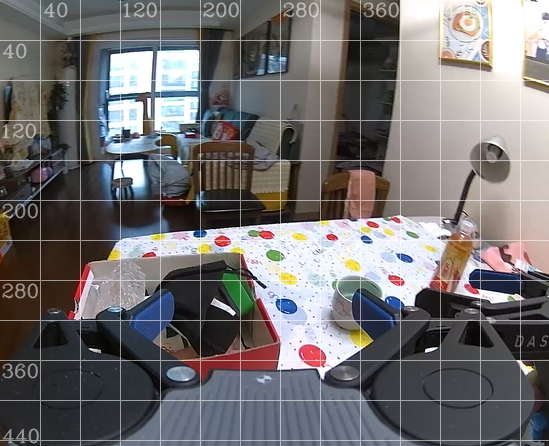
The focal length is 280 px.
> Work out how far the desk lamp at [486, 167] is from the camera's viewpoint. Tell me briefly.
Its depth is about 0.65 m.
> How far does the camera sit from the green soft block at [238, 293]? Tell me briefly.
Close to 0.39 m.
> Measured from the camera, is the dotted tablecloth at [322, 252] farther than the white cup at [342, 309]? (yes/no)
yes
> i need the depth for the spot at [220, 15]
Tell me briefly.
I'd estimate 3.30 m.
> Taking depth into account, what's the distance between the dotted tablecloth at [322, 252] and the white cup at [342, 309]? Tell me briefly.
Straight line: 0.27 m.
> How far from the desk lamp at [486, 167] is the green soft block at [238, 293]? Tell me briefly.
About 0.78 m apart.
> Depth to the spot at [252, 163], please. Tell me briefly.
It's roughly 1.95 m from the lens.
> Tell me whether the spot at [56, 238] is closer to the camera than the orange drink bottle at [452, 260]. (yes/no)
no
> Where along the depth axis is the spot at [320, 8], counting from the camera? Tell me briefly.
1.79 m.
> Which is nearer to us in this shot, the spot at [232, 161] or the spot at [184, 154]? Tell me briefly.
The nearer one is the spot at [232, 161].
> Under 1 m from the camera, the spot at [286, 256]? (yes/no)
yes
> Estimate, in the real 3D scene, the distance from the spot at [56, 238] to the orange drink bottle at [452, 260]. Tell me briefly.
Best guess: 2.63 m.
